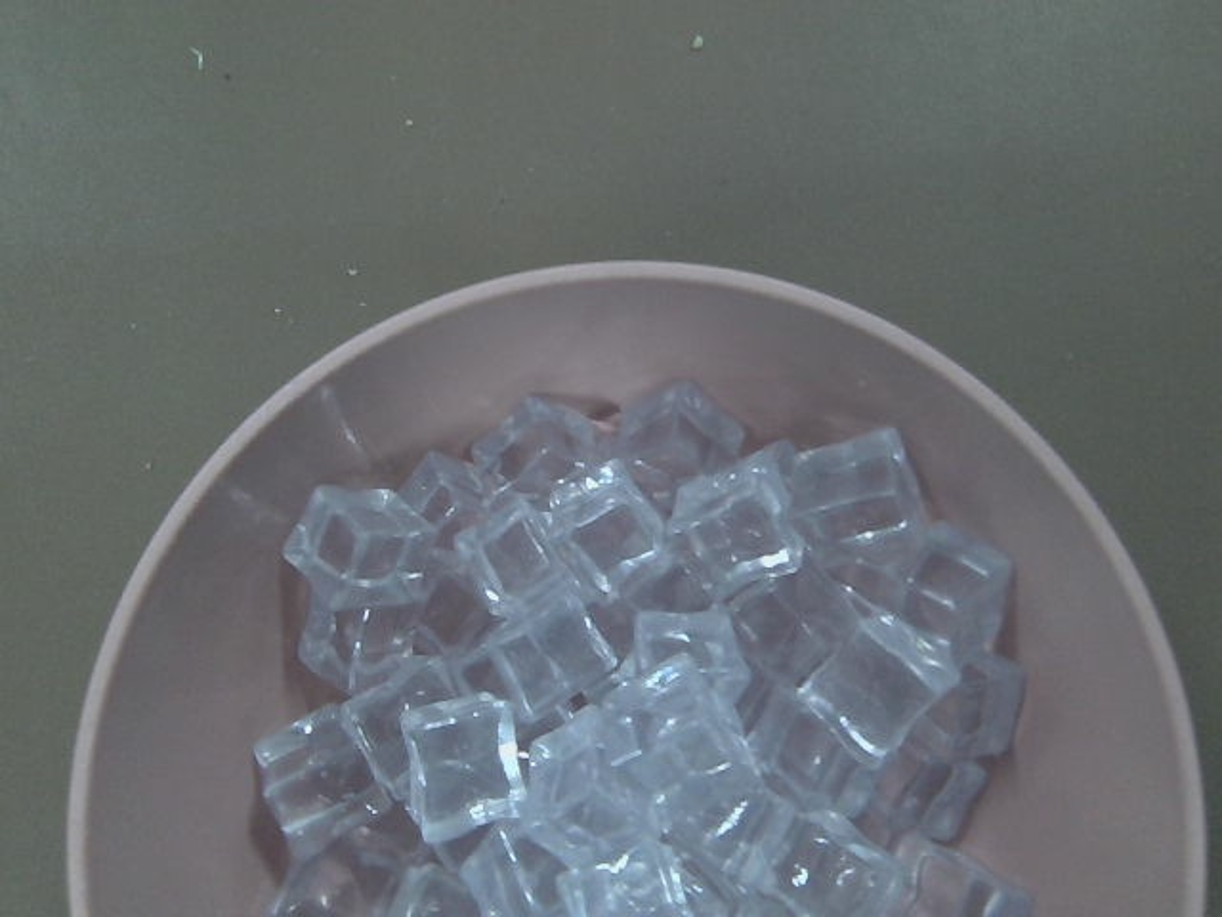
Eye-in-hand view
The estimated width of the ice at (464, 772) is 2.3 cm.
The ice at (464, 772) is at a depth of 18.7 cm.
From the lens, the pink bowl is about 17.8 cm away.
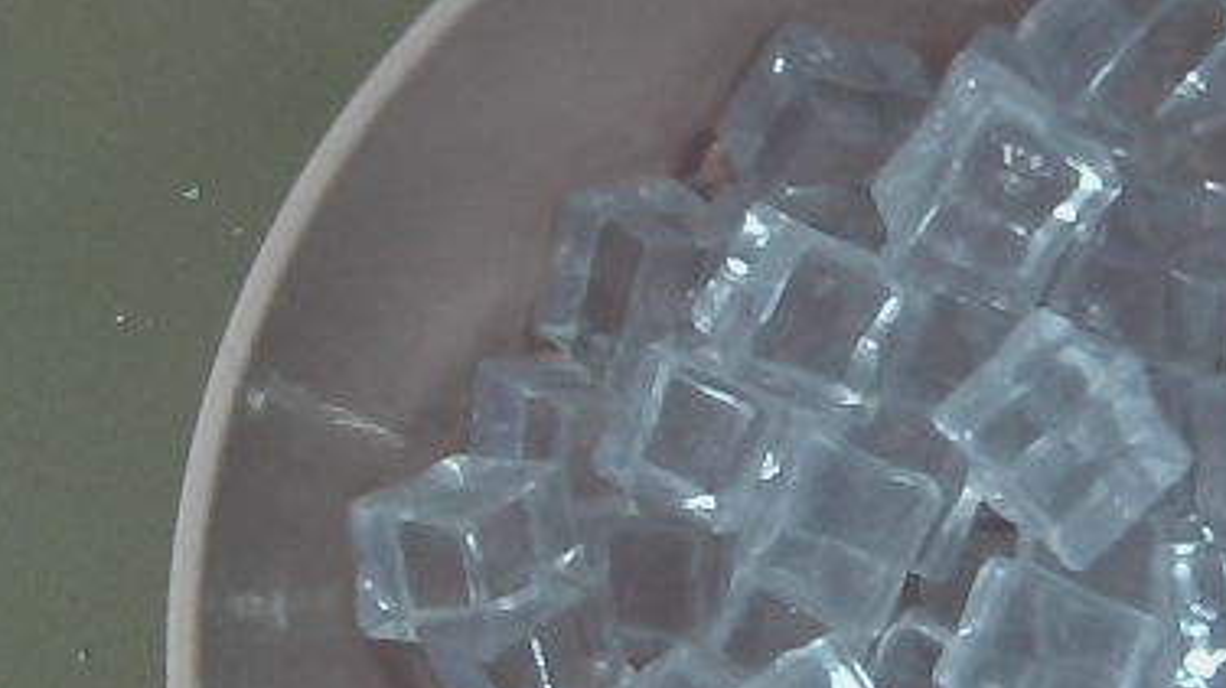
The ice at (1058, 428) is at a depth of 19.6 cm.
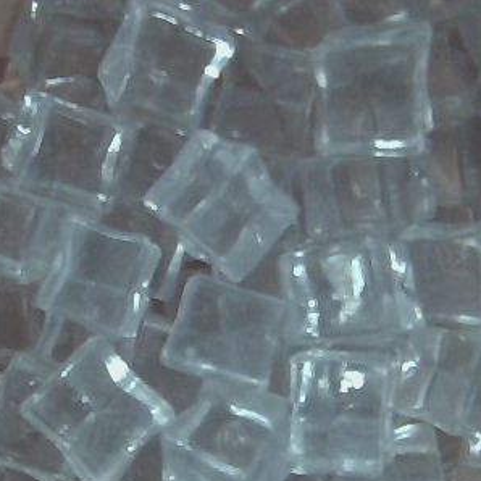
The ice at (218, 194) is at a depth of 16.5 cm.
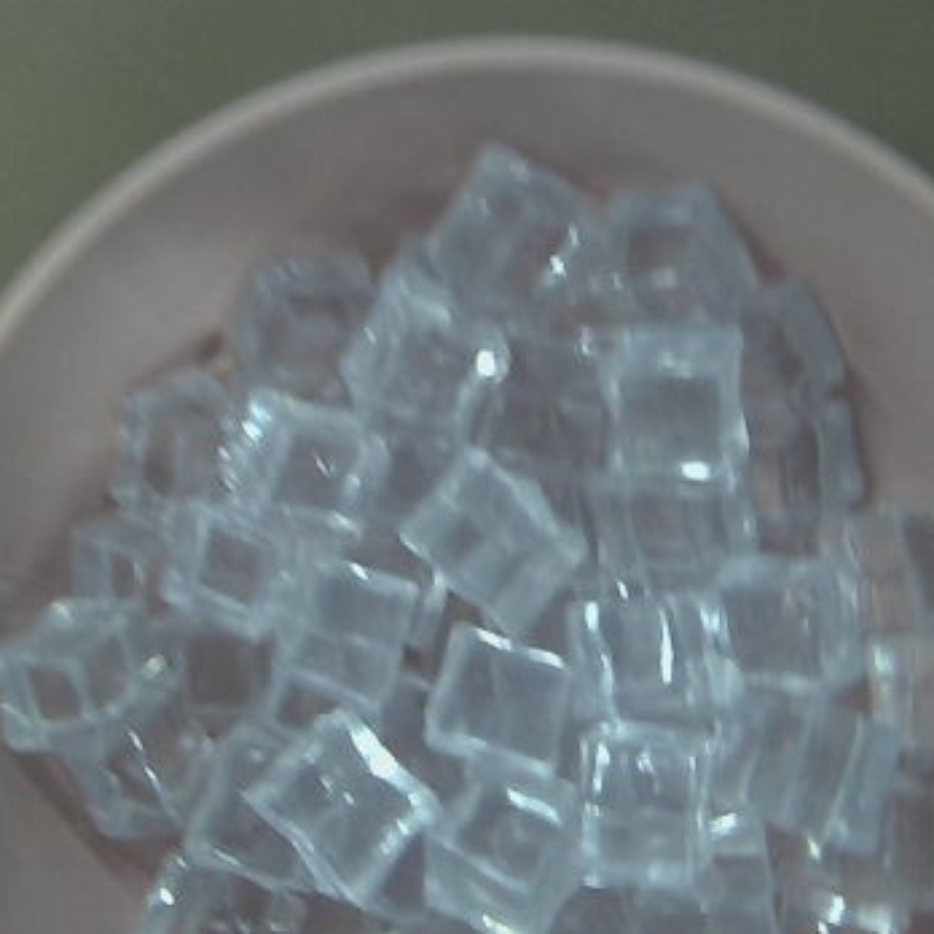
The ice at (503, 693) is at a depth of 21.8 cm.
